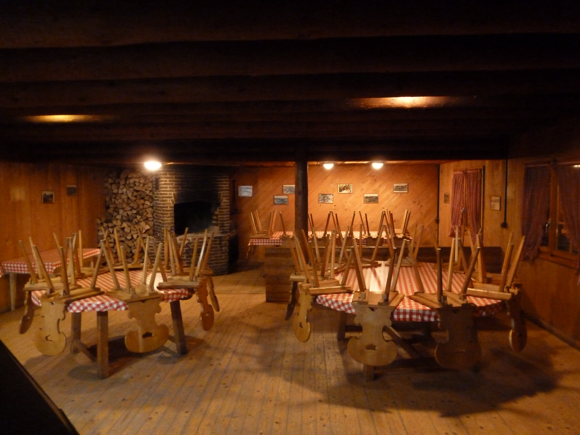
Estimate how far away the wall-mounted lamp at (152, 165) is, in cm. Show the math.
Endpoints: (144, 165), (161, 165)
Physical size ≈ 28.5 cm
Apparent size = 161 − 144 = 17 px
Focal length ≈ 400 px
Depth = focal length × physical size ÷ apparent size = 400 × 28.5 ÷ 17 = 670.6 cm
